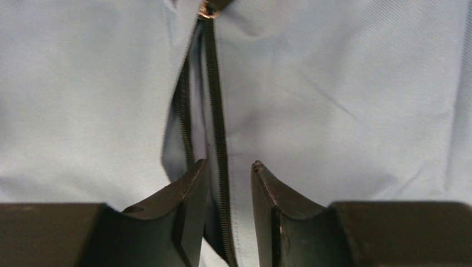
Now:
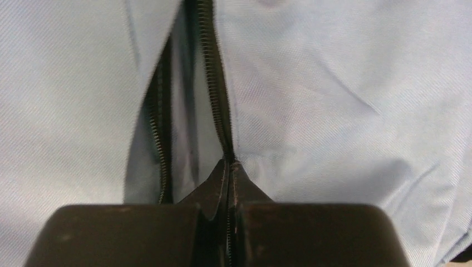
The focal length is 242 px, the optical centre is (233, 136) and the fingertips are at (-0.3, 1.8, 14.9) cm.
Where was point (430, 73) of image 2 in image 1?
[402, 85]
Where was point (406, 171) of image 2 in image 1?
[390, 177]
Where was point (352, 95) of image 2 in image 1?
[333, 102]
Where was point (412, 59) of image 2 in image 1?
[385, 73]
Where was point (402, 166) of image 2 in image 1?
[387, 172]
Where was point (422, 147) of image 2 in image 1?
[405, 154]
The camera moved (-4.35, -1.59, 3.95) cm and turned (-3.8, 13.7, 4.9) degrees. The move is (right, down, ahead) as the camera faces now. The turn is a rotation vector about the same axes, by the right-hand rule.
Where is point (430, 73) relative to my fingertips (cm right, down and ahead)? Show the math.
In image 1: (402, 85)
Lens distortion: small
With the camera's turn undone = (402, 85) rotated by (3.8, -13.7, -4.9) degrees = (324, 65)
Disparity in x = 324 − 430 = -106 px
Pixels from centre = 324 − 233 = 91 px
Depth = (focal length × move right − pixels from centre × move ahead) ÷ disparity = (242 × (-4.35) − 91 × 3.95) ÷ (-106) = (-1052.7 − 359.45) ÷ (-106) = -1412.15 ÷ (-106) = 13.3 cm
Right of the camera ≈ 11.0 cm
Down from the camera ≈ -3.5 cm
From the fingertips = (right, down, depth) − fingertips = (11.0, -3.5, 13.3) − (-0.3, 1.8, 14.9) = (11.3, -5.3, -1.6) cm
Between the fingers? no
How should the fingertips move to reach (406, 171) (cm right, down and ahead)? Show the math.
In image 1: (390, 177)
Lens distortion: small
With the camera's turn undone = (390, 177) rotated by (3.8, -13.7, -4.9) degrees = (319, 147)
Disparity in x = 319 − 406 = -87 px
Pixels from centre = 319 − 233 = 86 px
Depth = (focal length × move right − pixels from centre × move ahead) ÷ disparity = (242 × (-4.35) − 86 × 3.95) ÷ (-87) = (-1052.7 − 339.7) ÷ (-87) = -1392.4 ÷ (-87) = 16.0 cm
Right of the camera ≈ 11.7 cm
Down from the camera ≈ 2.3 cm
From the fingertips = (right, down, depth) − fingertips = (11.7, 2.3, 16.0) − (-0.3, 1.8, 14.9) = (12.0, 0.5, 1.1) cm
Between the fingers? no
